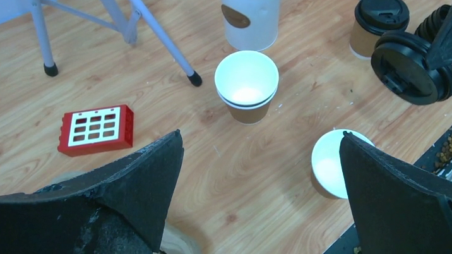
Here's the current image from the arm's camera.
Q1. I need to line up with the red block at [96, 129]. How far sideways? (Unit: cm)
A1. Left by 25.6 cm.

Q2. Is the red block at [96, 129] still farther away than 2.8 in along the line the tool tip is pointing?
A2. Yes.

